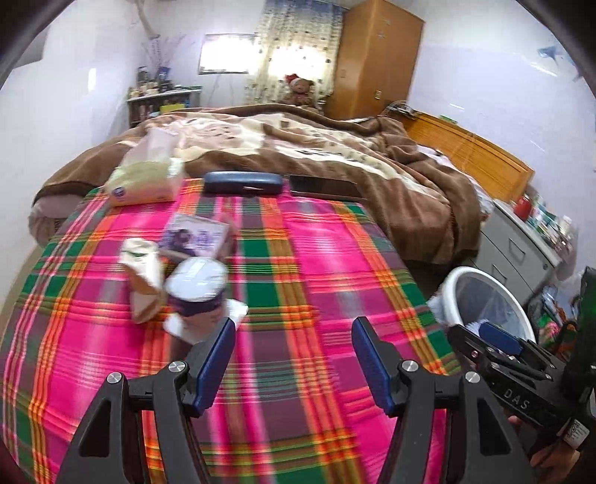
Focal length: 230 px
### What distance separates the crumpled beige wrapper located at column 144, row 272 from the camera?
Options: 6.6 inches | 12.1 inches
6.6 inches

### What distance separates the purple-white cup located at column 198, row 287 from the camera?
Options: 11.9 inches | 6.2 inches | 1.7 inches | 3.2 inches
6.2 inches

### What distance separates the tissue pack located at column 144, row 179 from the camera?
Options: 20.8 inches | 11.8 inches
11.8 inches

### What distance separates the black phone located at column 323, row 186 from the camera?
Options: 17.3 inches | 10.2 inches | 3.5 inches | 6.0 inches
17.3 inches

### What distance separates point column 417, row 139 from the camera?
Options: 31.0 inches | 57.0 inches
57.0 inches

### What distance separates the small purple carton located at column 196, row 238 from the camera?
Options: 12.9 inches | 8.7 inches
8.7 inches

